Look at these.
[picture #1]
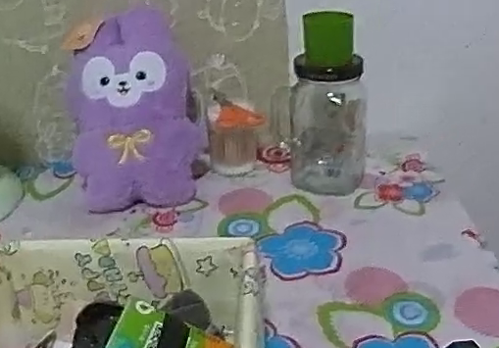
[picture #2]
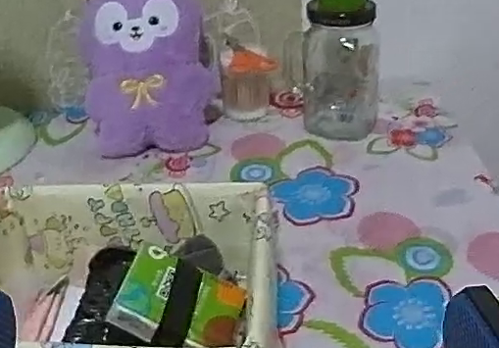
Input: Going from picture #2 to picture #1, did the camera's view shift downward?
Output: no
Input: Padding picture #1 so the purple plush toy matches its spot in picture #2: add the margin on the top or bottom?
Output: bottom
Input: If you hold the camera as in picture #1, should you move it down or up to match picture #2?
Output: down
